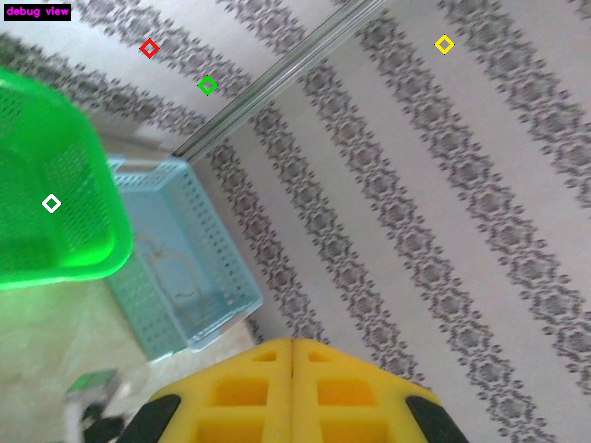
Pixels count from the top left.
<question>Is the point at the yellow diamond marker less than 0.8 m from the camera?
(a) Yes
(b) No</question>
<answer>a</answer>
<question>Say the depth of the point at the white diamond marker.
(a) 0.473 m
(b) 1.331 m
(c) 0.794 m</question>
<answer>a</answer>
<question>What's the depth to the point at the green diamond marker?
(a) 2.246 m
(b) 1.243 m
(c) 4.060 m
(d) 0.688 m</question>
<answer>d</answer>
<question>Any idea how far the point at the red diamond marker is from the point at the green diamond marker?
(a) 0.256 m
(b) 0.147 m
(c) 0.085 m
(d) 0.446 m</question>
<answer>b</answer>
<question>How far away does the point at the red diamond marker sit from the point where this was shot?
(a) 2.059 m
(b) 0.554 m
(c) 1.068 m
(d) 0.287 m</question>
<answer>b</answer>
